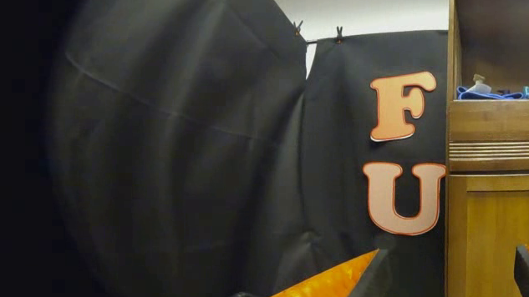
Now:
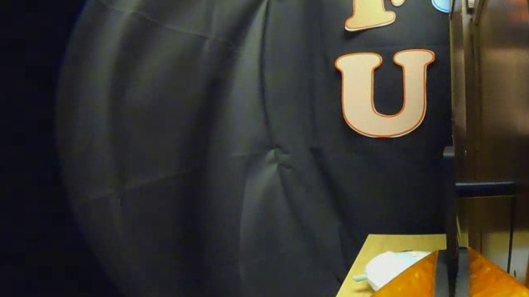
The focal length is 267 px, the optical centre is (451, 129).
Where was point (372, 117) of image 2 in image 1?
[393, 217]
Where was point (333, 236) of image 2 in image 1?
out of view
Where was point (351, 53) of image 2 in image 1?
[376, 162]
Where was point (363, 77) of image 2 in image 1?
[386, 184]
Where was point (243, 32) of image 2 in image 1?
[282, 131]
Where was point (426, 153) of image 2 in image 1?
[437, 251]
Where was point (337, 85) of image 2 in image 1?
[364, 187]
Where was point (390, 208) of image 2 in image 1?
[406, 288]
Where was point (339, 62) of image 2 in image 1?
[366, 169]
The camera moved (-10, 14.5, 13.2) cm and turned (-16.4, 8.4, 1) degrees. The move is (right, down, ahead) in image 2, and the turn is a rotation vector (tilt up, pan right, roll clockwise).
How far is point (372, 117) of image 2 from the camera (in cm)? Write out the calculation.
In image 1: (393, 217)
Lens distortion: too large to triangulate
Depth by eye ≈ 84.5 cm
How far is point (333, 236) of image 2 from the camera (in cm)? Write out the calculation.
In image 1: out of view, so can't triangulate
Depth by eye ≈ 87.8 cm
